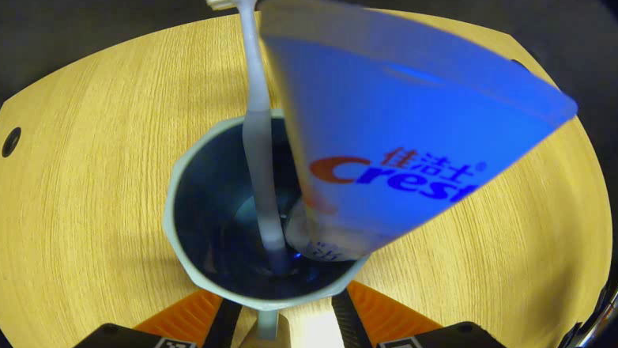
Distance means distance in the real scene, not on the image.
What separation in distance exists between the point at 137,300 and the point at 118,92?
1.029 ft

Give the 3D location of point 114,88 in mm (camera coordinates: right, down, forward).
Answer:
(-284, -145, 272)

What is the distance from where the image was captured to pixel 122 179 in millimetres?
228

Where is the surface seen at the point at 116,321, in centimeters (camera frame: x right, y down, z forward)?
(-20.1, 18.6, 16.7)

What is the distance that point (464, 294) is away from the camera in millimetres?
210

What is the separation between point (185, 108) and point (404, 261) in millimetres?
308

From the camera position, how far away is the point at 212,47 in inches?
12.10

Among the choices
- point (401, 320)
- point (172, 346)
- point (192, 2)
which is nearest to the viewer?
point (172, 346)

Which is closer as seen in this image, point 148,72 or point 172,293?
point 172,293

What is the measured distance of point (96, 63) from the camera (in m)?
0.279

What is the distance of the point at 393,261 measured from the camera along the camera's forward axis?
0.720 ft

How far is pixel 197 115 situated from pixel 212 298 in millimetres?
235

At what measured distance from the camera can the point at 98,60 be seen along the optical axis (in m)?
0.279

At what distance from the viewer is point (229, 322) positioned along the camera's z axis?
0.308ft

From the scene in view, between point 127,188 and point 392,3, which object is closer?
point 127,188

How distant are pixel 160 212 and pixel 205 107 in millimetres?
148

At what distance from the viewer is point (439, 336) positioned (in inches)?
2.64
